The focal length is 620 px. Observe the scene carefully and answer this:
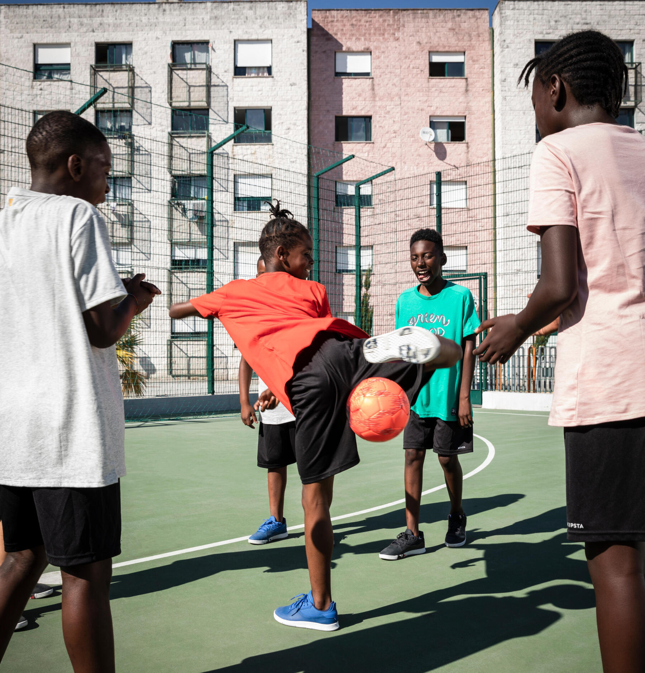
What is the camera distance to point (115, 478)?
1.71m

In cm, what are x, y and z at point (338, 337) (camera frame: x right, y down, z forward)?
(7, 0, 265)

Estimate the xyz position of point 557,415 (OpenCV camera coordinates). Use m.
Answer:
(0.63, 0.21, 1.67)

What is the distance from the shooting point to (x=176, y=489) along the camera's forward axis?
16.9 ft

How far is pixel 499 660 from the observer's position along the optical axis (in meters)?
2.25

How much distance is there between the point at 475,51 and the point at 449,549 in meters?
23.7

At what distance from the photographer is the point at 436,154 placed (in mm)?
23156

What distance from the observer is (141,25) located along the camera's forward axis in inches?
899

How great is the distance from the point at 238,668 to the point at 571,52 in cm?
230

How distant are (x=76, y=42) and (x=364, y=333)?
80.9 feet

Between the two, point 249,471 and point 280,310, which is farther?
point 249,471

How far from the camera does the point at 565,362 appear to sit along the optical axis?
1.68 metres

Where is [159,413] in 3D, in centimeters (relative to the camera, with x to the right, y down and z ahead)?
(-275, 129, 1040)

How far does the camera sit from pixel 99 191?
6.38 feet

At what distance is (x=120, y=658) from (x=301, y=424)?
3.59 ft

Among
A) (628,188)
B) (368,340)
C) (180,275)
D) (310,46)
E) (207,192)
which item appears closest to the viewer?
(628,188)

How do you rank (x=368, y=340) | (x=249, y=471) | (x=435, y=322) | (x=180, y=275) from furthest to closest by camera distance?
(x=180, y=275) > (x=249, y=471) > (x=435, y=322) > (x=368, y=340)

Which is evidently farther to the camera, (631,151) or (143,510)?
(143,510)

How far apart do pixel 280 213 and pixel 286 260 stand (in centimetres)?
69

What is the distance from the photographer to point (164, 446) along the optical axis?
7.45m

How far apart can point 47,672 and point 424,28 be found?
2528 centimetres

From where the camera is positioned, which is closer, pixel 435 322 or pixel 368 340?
pixel 368 340

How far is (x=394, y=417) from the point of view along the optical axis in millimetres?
2377
